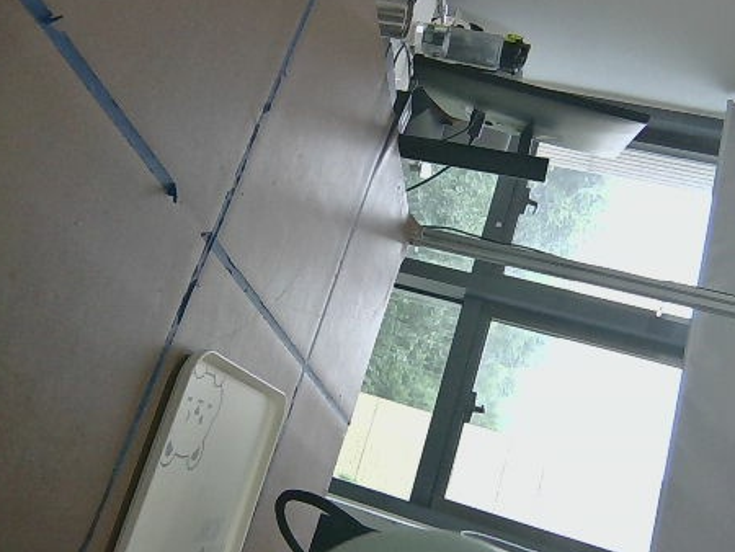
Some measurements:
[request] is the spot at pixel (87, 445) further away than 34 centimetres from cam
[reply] yes
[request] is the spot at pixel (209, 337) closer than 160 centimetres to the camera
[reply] yes
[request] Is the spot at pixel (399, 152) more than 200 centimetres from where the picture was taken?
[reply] no
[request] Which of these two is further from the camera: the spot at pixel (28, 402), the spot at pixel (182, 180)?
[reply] the spot at pixel (182, 180)
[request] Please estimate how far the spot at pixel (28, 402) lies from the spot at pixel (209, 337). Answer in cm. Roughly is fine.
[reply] 24 centimetres
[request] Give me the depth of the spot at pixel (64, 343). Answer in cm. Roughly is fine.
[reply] 47 centimetres
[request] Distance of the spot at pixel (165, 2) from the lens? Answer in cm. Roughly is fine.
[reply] 48 centimetres
